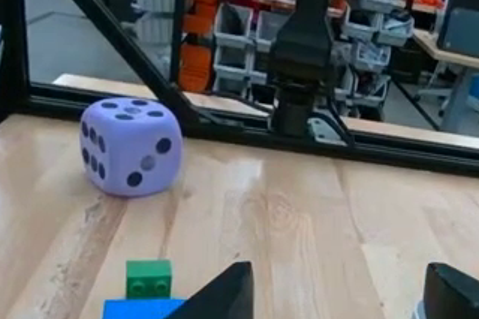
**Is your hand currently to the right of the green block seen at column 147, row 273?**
Yep

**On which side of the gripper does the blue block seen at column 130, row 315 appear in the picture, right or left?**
Left

